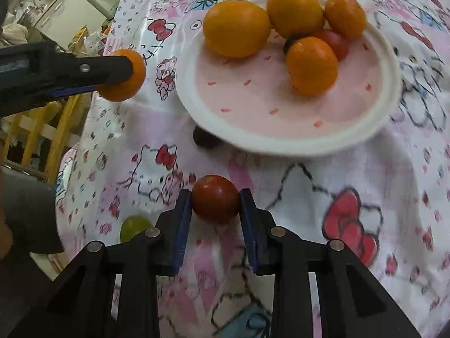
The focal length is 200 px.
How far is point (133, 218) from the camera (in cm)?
14.8
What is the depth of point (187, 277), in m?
0.122
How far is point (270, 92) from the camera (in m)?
0.157
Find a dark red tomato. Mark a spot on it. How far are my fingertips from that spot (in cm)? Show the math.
Where the fingertips would meet: pixel (217, 199), depth: about 12.9 cm
Dark red tomato: pixel (215, 200), depth: about 10.7 cm
Ahead = object depth - fingertip depth = 10.7 - 12.9 = -2.2 cm
Right of the fingertips: about -0.1 cm
Down from the fingertips: about -0.6 cm
Distance = sqrt(ahead^2 + right^2 + down^2) = sqrt((-2.2)^2 + (-0.1)^2 + (-0.6)^2) = 2.3 cm
